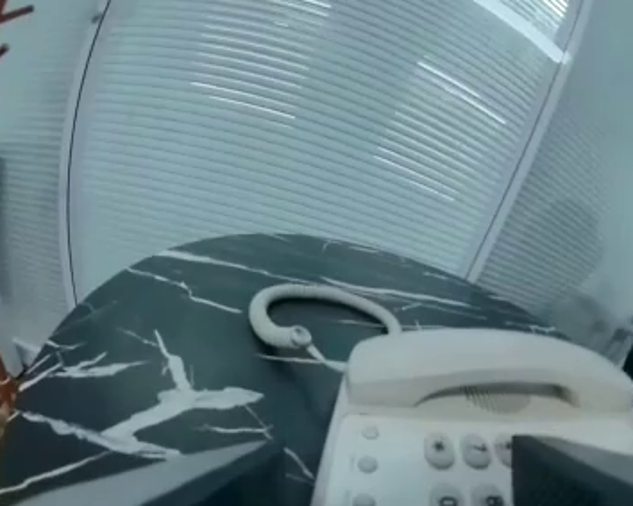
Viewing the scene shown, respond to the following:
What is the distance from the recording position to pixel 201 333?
208 mm

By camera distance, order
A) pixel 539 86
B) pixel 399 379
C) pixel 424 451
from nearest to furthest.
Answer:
pixel 424 451 < pixel 399 379 < pixel 539 86

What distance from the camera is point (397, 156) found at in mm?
612

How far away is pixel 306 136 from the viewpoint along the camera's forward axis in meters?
0.606

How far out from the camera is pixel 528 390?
0.088m

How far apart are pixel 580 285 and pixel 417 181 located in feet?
2.564

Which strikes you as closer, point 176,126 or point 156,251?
point 176,126

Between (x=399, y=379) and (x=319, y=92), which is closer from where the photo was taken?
(x=399, y=379)

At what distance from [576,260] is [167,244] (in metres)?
1.265

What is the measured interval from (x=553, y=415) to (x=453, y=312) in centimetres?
32.9

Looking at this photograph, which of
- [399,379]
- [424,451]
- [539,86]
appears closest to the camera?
[424,451]

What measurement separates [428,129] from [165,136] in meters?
0.592

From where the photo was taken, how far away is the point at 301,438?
0.134 metres

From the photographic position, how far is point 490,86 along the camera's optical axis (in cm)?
55.2

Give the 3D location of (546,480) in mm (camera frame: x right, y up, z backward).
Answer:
(58, -58, -37)

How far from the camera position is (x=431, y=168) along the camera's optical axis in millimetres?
618

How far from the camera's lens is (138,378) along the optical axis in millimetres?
149

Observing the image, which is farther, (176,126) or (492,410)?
(176,126)

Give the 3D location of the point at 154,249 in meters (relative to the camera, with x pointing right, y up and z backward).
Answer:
(-0.408, 0.021, -0.674)

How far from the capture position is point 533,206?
2.083 ft

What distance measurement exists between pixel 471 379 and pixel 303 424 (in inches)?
4.14

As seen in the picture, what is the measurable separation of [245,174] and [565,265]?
3.354 ft

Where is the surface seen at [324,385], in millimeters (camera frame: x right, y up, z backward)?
(3, -95, -181)
